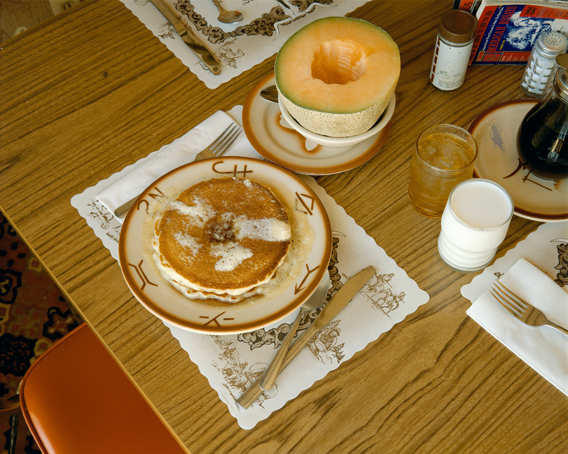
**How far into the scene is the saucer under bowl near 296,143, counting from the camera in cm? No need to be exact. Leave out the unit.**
74

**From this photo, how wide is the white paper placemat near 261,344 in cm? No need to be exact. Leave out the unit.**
35

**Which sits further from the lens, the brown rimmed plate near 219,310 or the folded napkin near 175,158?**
folded napkin

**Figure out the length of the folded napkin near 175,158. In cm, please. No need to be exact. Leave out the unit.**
21

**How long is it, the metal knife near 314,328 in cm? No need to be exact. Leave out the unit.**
21

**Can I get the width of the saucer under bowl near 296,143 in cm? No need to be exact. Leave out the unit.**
16

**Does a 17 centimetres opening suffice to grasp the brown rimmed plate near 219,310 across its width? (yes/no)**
no

